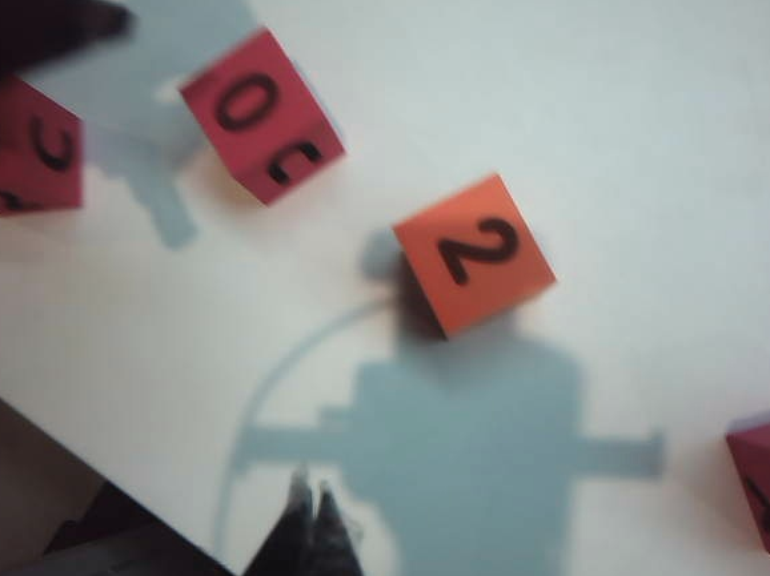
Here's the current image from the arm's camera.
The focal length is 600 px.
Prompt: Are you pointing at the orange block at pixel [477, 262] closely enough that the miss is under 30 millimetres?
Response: no

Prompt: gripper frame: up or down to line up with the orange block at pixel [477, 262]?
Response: down

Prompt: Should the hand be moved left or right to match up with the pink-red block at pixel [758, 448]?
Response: right

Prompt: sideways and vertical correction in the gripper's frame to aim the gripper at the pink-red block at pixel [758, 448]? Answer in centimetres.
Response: right: 16.2, down: 10.7

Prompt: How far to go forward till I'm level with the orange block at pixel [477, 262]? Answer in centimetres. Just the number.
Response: 15.4

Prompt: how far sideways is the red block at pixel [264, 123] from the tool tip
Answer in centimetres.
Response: left: 4.3

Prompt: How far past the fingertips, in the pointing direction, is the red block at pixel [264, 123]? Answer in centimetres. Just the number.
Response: 20.4

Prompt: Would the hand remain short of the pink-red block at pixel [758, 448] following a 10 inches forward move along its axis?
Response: no

